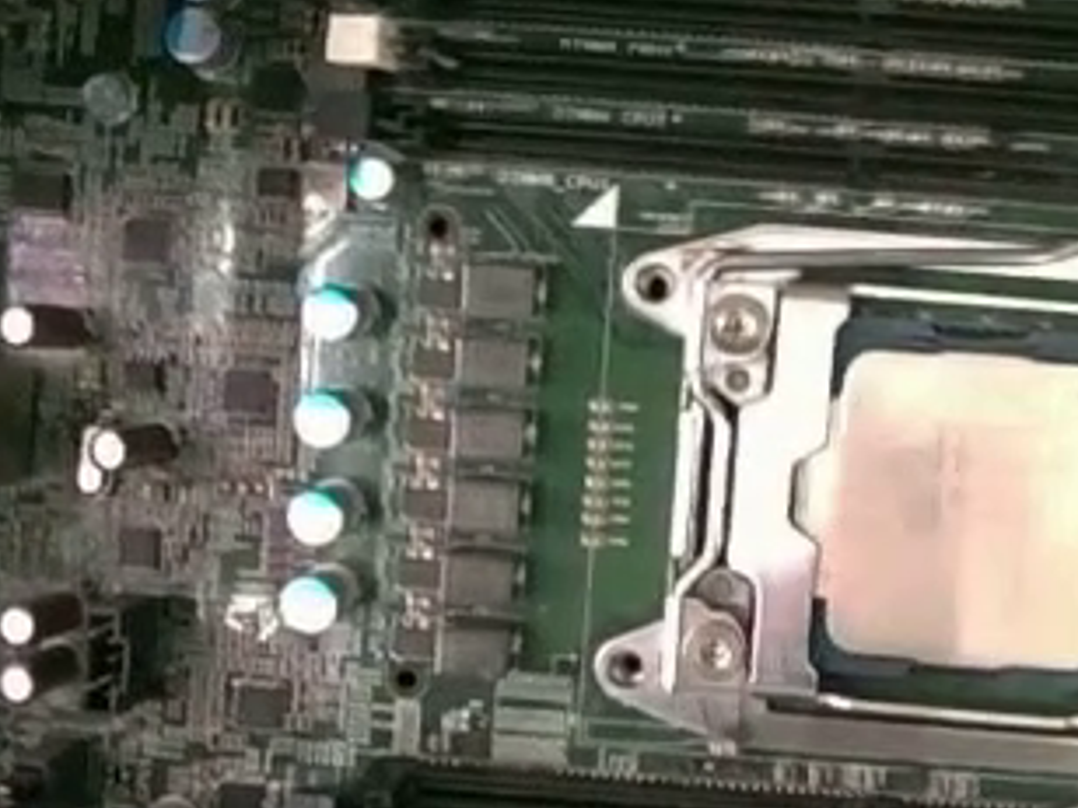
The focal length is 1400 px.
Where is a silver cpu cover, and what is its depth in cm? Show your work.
Position in the image: (985, 512)
Edge pixels: (947, 763), (969, 243)
Apparent size = sqrt((969 - 947)^2 + (763 - 243)^2) = 520 px
True size: about 7.5 cm
Depth = focal length * true size / apparent size = 1400 * 7.5 / 520 = 20.2 cm
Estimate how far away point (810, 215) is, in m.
0.200
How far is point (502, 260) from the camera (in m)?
0.198
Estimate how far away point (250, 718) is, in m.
0.202
